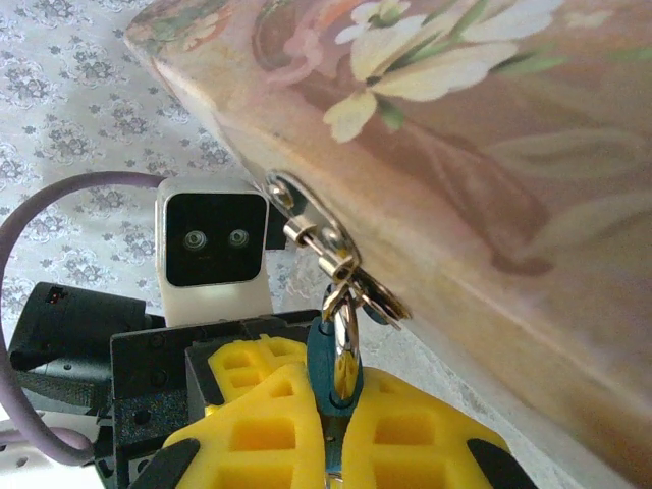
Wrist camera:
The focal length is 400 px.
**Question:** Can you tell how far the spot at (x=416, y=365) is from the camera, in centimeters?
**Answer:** 34.3 centimeters

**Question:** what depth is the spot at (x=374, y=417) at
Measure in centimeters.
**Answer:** 7.1 centimeters

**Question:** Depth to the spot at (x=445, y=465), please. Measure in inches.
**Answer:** 2.3 inches

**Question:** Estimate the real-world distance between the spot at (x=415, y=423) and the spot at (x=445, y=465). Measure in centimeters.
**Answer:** 1.3 centimeters

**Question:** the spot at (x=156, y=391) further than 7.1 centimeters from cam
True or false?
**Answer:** true

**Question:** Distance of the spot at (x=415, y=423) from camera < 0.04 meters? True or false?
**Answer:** false

